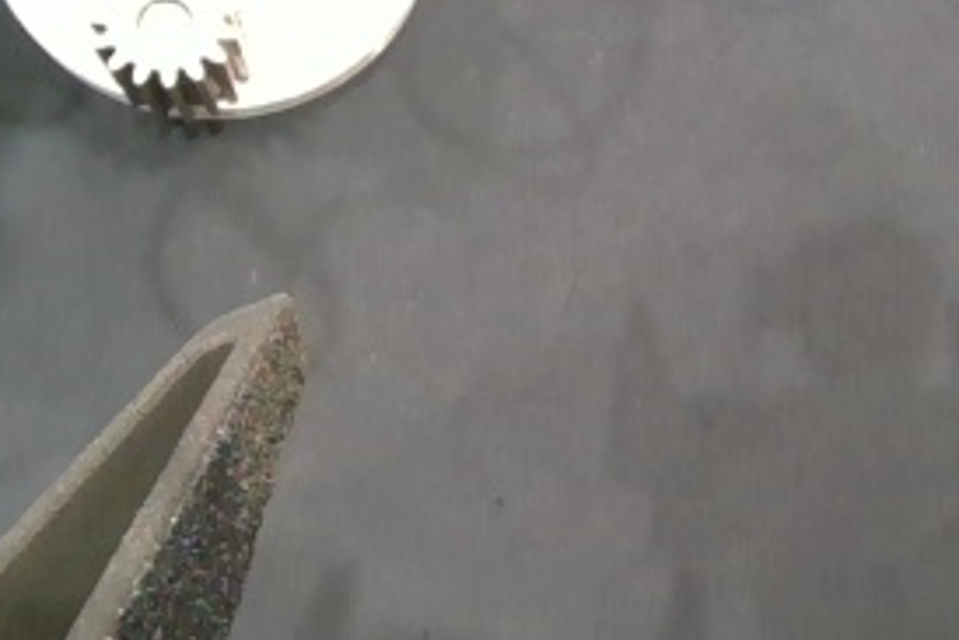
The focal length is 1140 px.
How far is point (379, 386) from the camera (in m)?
0.35
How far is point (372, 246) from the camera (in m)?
0.36
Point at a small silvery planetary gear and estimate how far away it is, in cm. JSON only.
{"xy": [173, 50], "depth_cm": 34.2}
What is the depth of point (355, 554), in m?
0.34
